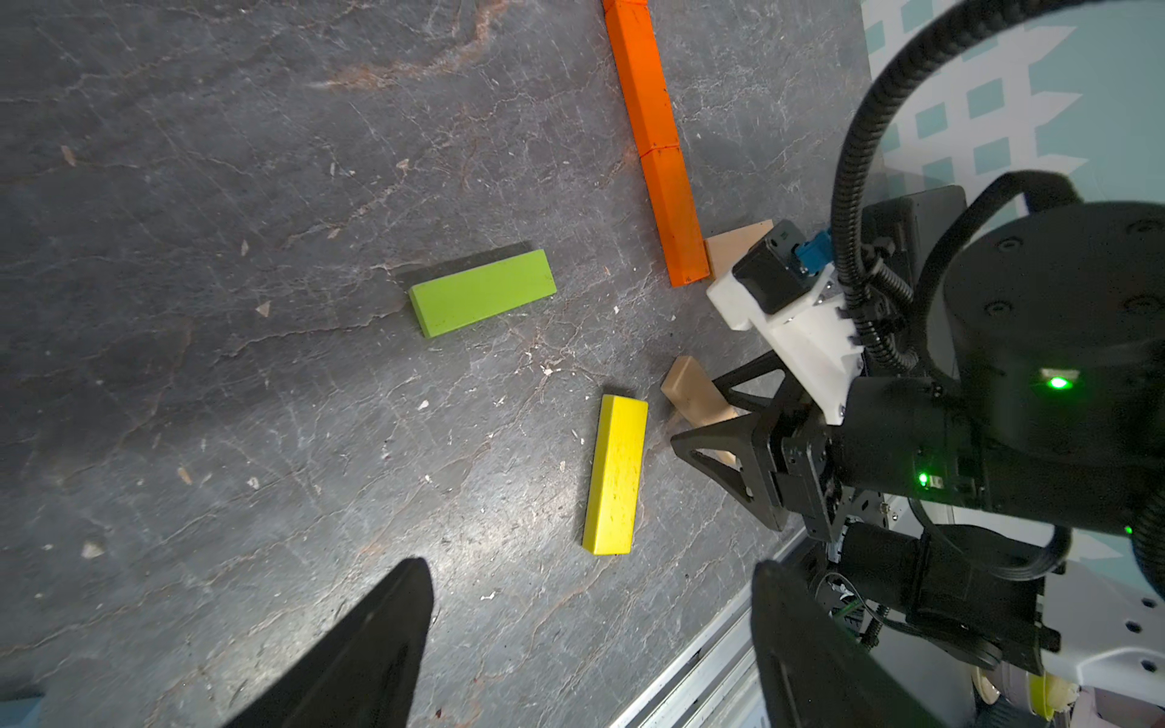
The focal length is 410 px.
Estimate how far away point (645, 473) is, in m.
0.281
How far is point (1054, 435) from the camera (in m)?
0.131
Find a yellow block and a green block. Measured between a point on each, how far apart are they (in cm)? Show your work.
Yellow block: pixel (616, 468), depth ~ 25.1 cm
Green block: pixel (475, 294), depth ~ 20.8 cm
Offset across the image ~ 12.1 cm
Depth offset = 25.1 - 20.8 = 4.3 cm
Straight-line distance = sqrt(offset across the image**2 + depth offset**2) = sqrt(12.1**2 + 4.3**2) = 12.8 cm
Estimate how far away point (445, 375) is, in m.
0.209
